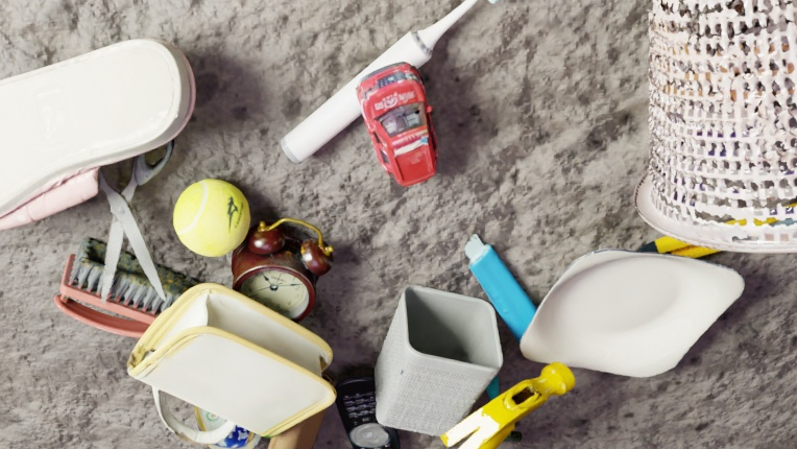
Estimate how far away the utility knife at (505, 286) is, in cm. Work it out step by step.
Edge pixels: (467, 242), (528, 327)
Physical span across the line of sight ≈ 9.7 cm
Apparent span = √((528 - 467)² + (327 - 242)²) = 105 px
Focal length ≈ 960 px
Depth = focal length · physical span / apparent span = 960 · 9.7 / 105 = 88.7 cm
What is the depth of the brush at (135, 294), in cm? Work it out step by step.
Edge pixels: (67, 257), (174, 301)
Physical span across the line of sight ≈ 10.6 cm
Apparent span = √((174 - 67)² + (301 - 257)²) = 116 px
Depth = focal length · physical span / apparent span = 960 · 10.6 / 116 = 87.7 cm
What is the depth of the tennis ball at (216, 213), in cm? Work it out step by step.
Edge pixels: (211, 178), (211, 257)
Physical span across the line of sight ≈ 6.7 cm
Apparent span = 257 - 178 = 79 px
Depth = focal length · physical span / apparent span = 960 · 6.7 / 79 = 81.4 cm
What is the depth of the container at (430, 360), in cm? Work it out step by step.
Edge pixels: (438, 289), (438, 436)
Physical span across the line of sight ≈ 13.8 cm
Apparent span = 436 - 289 = 147 px
Depth = focal length · physical span / apparent span = 960 · 13.8 / 147 = 90.1 cm
